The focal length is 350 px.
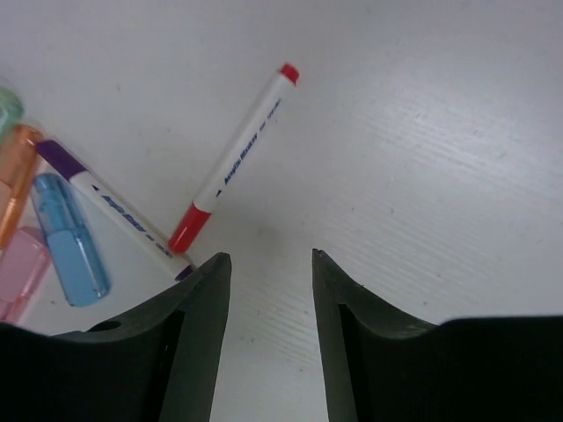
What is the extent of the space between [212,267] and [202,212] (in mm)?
83

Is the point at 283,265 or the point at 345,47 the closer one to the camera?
the point at 345,47

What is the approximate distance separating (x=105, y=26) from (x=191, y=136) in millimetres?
79

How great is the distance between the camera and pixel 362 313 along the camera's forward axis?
8.1cm

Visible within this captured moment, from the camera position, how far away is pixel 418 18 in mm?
173

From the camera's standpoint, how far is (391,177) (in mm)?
186

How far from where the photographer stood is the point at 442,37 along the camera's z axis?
17.2cm

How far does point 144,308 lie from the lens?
0.087m

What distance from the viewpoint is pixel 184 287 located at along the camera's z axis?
10.1 centimetres

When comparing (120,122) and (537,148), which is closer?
(537,148)

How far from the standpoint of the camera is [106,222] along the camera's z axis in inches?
8.39

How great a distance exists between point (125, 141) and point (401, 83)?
15.8 centimetres

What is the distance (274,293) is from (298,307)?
0.017m

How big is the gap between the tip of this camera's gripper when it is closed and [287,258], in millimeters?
53

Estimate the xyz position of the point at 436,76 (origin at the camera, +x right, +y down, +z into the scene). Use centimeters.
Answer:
(7.8, -7.0, 17.6)

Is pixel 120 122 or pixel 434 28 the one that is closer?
pixel 434 28

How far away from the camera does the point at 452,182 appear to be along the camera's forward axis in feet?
0.598

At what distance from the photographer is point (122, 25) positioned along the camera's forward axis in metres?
0.193

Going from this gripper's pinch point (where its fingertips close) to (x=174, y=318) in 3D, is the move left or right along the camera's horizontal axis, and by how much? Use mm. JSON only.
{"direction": "left", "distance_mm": 19}

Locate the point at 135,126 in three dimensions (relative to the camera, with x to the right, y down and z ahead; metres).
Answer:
(-0.086, -0.051, 0.201)

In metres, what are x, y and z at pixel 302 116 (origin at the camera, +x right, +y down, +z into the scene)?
(0.010, -0.052, 0.188)

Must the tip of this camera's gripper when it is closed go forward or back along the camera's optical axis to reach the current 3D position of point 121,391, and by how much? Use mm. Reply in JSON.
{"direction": "back", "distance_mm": 94}

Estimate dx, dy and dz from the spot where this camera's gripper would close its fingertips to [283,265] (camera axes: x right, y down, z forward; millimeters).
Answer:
(5, 11, 53)

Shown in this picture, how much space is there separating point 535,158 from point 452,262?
0.067m

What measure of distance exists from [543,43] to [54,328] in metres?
0.327
